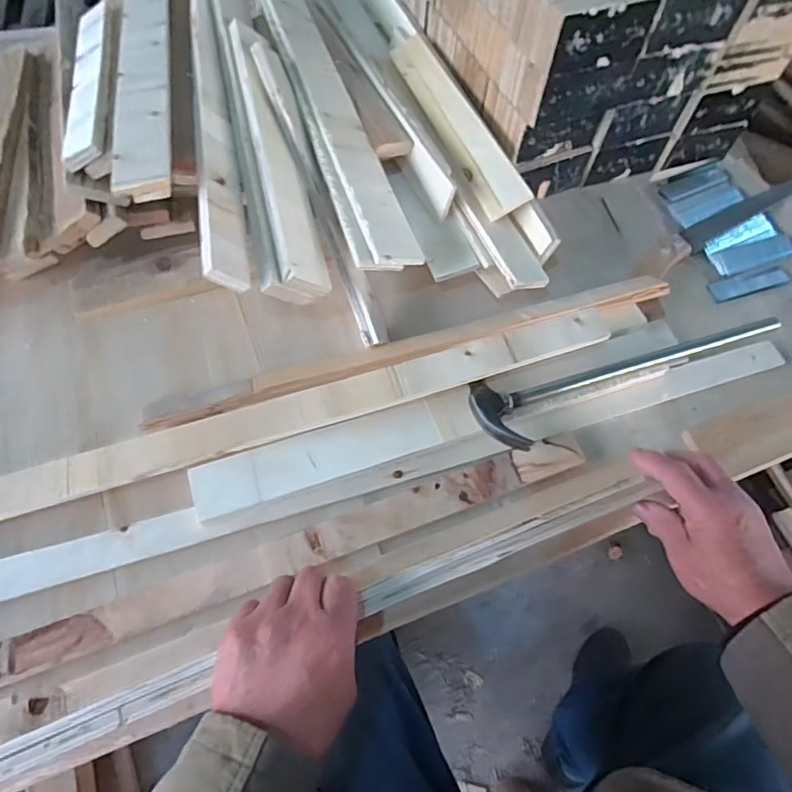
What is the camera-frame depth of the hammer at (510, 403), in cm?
55.8
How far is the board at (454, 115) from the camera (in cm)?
68.4
